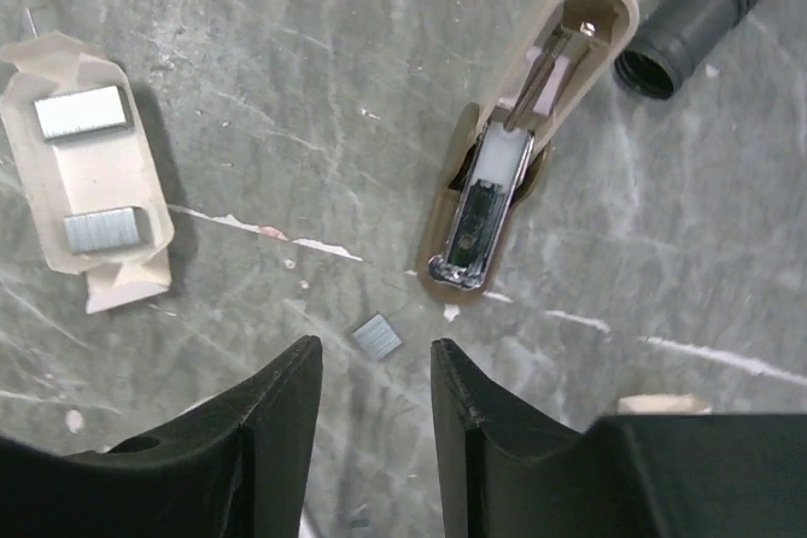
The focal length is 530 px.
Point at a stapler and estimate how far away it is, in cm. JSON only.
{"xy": [572, 35], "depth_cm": 12.6}
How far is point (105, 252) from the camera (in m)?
0.174
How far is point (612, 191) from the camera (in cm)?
19.3
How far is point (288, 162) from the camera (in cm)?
18.1
